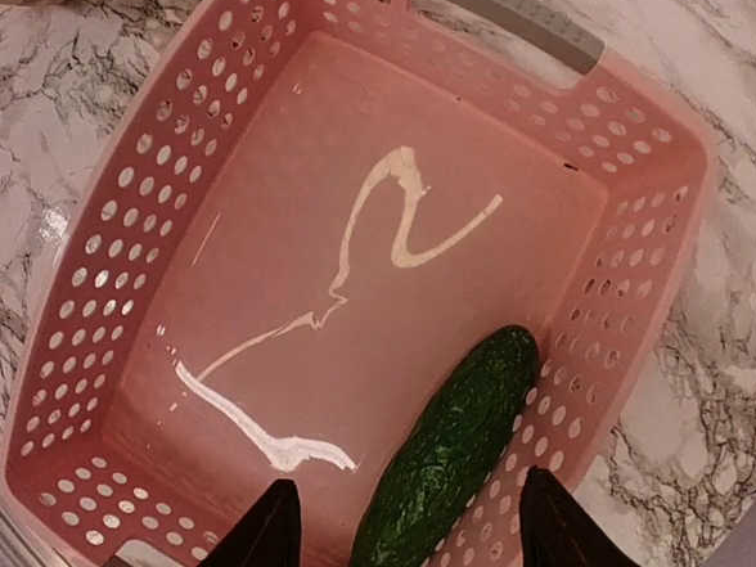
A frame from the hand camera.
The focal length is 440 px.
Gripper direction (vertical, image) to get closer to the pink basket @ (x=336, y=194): up.
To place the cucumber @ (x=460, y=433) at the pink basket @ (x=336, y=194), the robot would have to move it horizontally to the left in the image.
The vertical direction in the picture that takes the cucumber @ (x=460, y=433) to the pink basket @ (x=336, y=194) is up.
